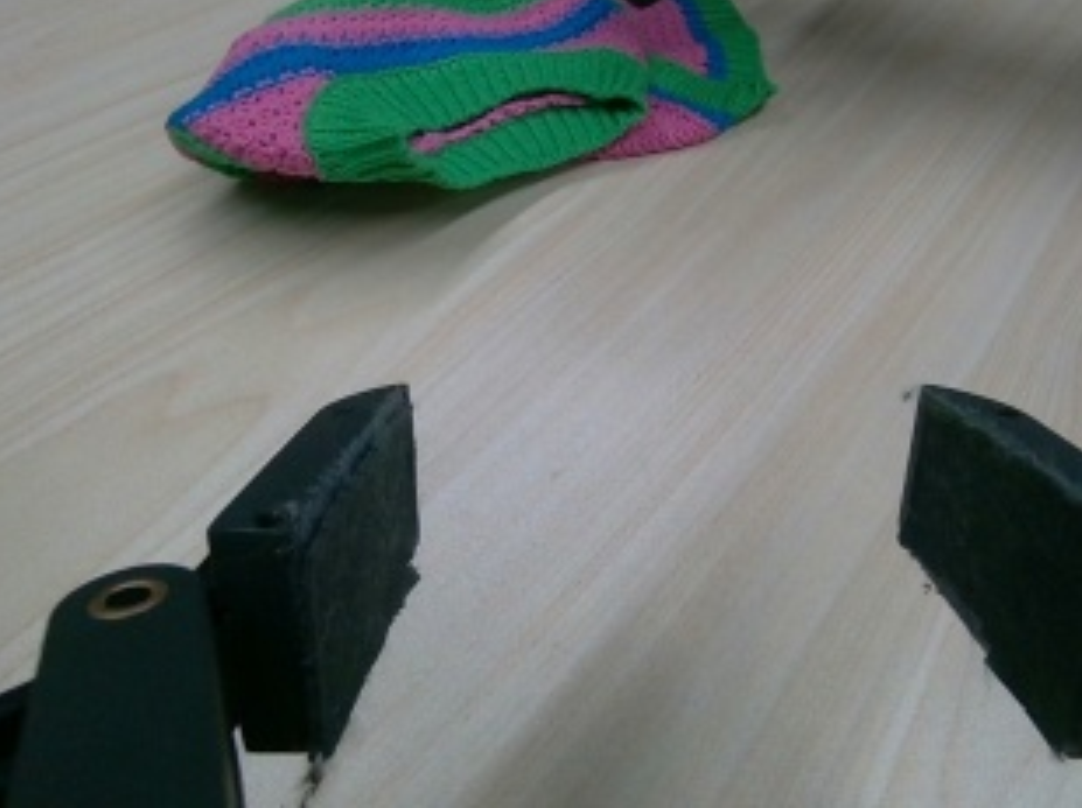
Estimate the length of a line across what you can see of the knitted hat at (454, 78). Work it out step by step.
Actual span ≈ 18.1 cm
Edge pixels: (211, 78), (765, 78)
Span in the image = 765 - 211 = 554 px
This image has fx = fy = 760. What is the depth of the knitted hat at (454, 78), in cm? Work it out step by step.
Depth = focal length · actual span / span in the image = 760 · 18.1 / 554 = 24.8 cm
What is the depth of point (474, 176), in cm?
21.9
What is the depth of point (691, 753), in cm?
14.0
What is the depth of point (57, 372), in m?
0.181
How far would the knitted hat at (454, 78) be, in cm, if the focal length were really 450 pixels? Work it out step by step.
Depth = focal length · actual span / span in the image = 450 · 18.1 / 554 = 14.7 cm
